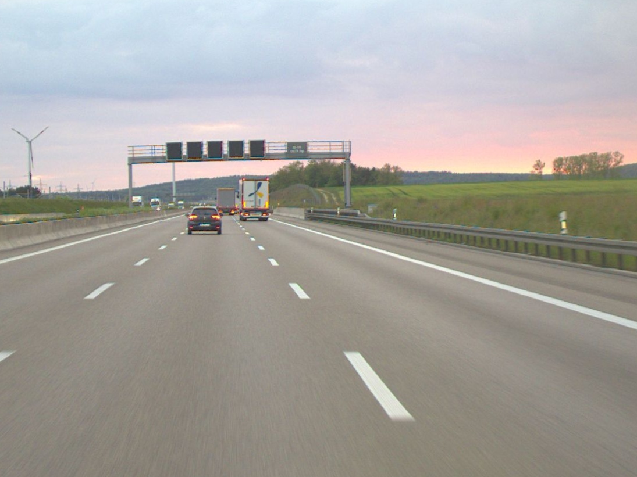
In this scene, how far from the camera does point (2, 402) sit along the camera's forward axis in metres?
14.9

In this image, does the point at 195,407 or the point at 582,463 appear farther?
the point at 195,407

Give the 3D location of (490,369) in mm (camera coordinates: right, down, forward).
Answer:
(1546, 1169, 18014)

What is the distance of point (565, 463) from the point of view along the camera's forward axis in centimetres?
1164

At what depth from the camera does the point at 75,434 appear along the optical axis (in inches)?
510

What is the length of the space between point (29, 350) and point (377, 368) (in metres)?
4.08

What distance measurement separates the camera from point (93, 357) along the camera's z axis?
62.7 ft

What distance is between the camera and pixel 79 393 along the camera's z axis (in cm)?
1560

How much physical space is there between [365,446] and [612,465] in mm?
1572

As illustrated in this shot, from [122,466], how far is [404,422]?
285 cm

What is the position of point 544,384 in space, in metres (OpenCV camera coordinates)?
(1.88, 1.21, 16.69)

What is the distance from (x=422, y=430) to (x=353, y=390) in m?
2.63

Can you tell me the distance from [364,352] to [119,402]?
5230 millimetres

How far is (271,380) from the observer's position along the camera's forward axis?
55.0 feet

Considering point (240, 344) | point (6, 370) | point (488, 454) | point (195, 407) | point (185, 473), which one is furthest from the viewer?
point (240, 344)

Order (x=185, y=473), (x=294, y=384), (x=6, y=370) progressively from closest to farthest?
1. (x=185, y=473)
2. (x=294, y=384)
3. (x=6, y=370)

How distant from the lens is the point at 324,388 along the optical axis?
1610cm

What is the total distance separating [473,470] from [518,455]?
0.75 metres

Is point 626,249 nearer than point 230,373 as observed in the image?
No

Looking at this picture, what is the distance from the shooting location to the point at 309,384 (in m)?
16.4

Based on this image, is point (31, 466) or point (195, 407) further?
point (195, 407)

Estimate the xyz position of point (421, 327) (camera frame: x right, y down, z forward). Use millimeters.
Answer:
(1230, 1058, 23899)

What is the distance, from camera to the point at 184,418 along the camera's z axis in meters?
13.9
